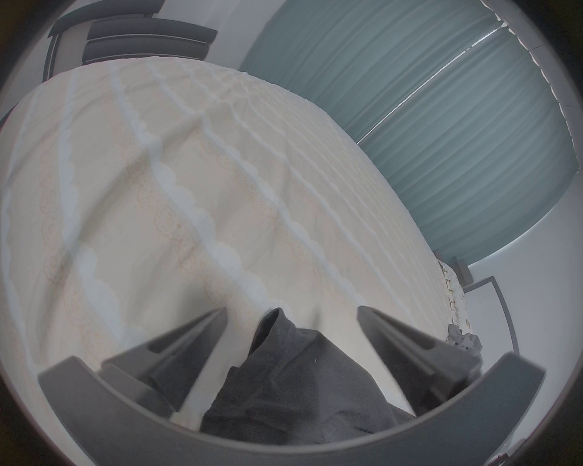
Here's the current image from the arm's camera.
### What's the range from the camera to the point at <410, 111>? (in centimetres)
Its depth is about 89.7 cm.

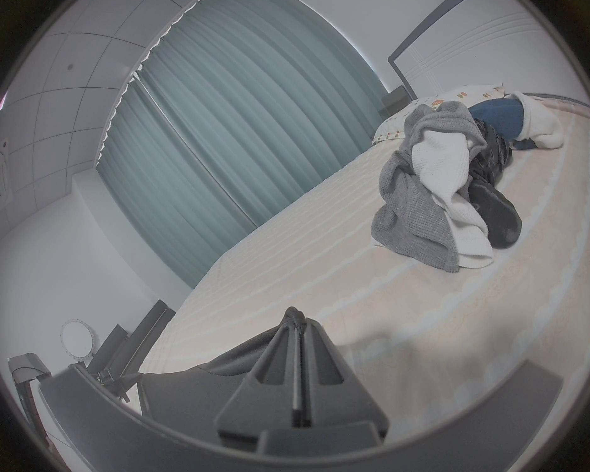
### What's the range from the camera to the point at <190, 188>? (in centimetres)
Its depth is about 154.3 cm.

